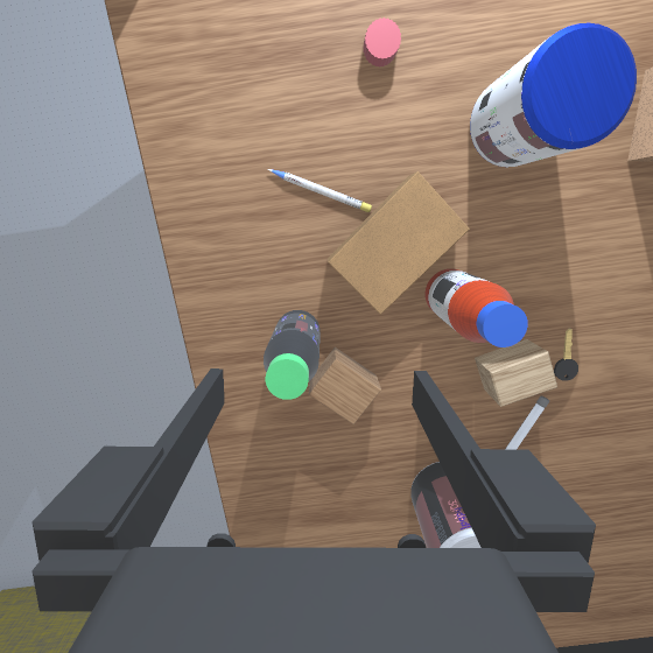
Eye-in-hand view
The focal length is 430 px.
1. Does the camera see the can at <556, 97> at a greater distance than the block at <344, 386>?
No.
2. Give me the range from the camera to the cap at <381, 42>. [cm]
34.6 cm.
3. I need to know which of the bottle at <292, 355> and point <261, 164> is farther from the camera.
Point <261, 164>.
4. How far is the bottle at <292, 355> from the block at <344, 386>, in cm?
10.8 cm.
